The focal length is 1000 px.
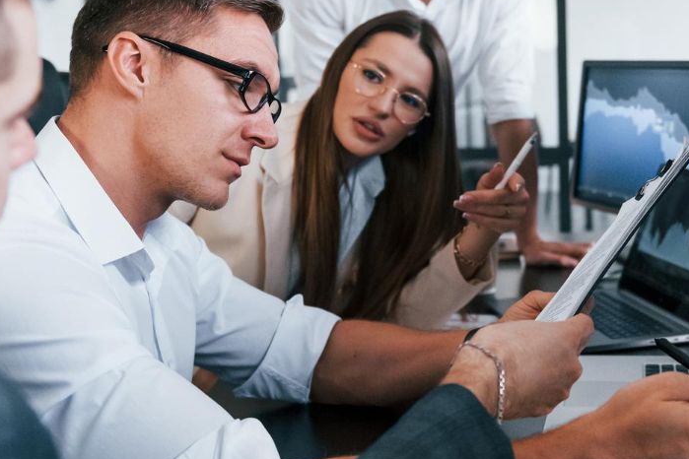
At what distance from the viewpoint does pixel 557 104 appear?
460 centimetres

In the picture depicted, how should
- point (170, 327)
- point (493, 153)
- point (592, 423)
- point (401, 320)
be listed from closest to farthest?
point (592, 423) < point (170, 327) < point (401, 320) < point (493, 153)

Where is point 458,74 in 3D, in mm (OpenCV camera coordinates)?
(322, -437, 2783)

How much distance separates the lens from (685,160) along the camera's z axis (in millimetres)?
909

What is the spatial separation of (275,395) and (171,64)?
0.47 metres

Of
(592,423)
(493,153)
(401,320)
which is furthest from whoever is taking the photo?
(493,153)

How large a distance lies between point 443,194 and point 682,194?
51 centimetres

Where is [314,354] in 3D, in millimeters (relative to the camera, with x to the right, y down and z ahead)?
(-38, 168, 1373)

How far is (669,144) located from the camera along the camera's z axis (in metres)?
1.93

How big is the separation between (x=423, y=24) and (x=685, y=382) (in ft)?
4.46

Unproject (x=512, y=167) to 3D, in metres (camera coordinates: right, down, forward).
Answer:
(0.27, -0.10, 1.58)

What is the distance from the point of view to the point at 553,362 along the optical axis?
910mm

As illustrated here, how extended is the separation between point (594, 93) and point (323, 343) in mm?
1143

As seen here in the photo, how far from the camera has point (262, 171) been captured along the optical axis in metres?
1.99

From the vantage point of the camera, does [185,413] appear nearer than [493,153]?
Yes

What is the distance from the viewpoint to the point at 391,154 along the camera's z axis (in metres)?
2.08

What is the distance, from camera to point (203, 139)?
1.21 metres

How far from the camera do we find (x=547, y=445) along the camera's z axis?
0.79 metres

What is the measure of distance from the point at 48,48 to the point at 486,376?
236 inches

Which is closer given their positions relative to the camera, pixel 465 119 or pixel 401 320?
pixel 401 320

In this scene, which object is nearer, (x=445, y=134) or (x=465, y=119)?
(x=445, y=134)

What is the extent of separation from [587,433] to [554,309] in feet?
0.67

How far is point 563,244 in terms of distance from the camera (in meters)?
2.16
